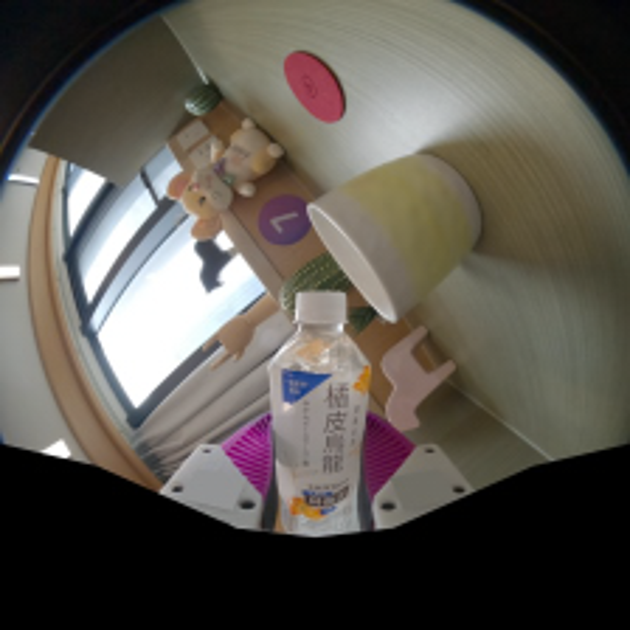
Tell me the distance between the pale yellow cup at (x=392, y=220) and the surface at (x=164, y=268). Around 1433 millimeters
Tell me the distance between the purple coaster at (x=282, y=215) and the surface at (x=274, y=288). Around 163 millimeters
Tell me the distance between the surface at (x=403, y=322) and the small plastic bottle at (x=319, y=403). Around 460 millimeters
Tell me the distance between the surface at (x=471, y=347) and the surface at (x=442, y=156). Around 239 millimeters
